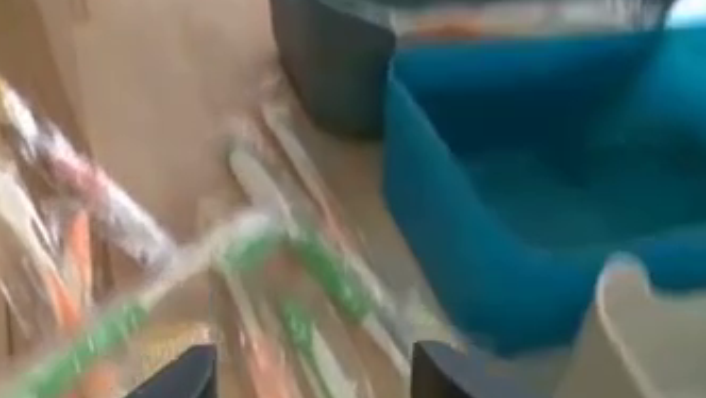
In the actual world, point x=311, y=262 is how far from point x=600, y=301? ~12.5 cm
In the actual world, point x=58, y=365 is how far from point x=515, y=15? ~28.6 cm
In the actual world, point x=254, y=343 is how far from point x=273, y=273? ~3.6 cm
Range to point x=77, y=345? ~21.1 cm
